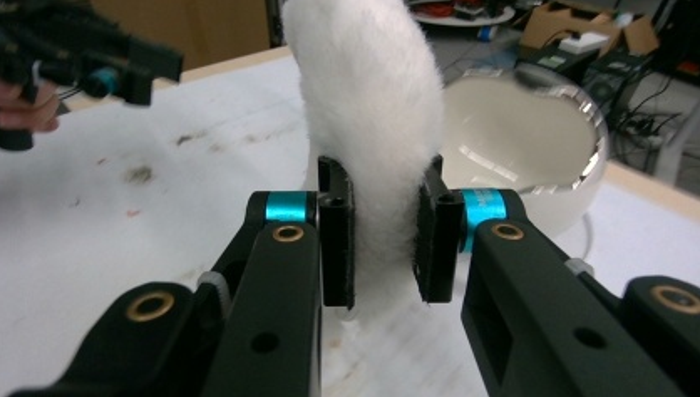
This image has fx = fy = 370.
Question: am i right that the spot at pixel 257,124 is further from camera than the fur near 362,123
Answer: yes

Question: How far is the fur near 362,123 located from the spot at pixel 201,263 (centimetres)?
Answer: about 21.1 centimetres

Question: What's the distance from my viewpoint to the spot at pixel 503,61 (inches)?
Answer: about 93.0 inches

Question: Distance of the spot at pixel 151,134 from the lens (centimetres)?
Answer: about 39.8 centimetres

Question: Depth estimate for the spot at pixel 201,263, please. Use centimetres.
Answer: about 26.6 centimetres

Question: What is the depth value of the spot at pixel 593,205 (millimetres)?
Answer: about 322 millimetres

